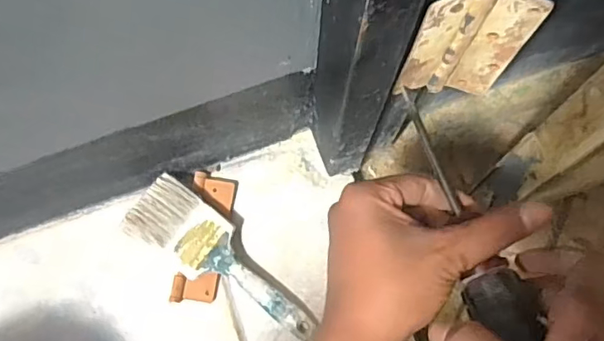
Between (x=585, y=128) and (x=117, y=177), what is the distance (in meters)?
0.371

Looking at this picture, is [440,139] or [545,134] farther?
[440,139]

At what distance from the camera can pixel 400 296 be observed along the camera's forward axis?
0.306 metres

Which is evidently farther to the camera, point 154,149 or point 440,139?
point 440,139

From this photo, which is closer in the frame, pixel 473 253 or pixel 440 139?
pixel 473 253

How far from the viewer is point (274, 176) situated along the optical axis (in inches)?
20.69

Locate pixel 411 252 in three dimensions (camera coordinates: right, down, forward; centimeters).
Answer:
(6.3, 4.8, 31.2)

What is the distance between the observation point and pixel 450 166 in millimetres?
569

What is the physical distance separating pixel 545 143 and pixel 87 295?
0.411 meters

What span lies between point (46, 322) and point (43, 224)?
9.3 cm

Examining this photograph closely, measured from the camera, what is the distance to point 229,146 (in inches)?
19.48

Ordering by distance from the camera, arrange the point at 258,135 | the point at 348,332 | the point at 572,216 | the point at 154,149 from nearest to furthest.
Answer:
the point at 348,332, the point at 154,149, the point at 258,135, the point at 572,216

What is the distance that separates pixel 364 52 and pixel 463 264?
0.137m

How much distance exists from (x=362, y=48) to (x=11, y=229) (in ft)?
1.328

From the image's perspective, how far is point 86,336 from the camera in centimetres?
47.8

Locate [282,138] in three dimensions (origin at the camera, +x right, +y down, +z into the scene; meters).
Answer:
(-0.020, -0.032, 0.528)

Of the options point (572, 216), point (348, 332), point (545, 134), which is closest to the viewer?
point (348, 332)

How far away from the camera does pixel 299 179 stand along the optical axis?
1.720 feet

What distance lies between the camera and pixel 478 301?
0.321 metres

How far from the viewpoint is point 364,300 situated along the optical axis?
307mm

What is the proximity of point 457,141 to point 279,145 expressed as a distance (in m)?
0.191

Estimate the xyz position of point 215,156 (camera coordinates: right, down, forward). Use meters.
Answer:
(-0.083, -0.013, 0.503)

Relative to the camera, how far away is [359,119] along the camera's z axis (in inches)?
15.54
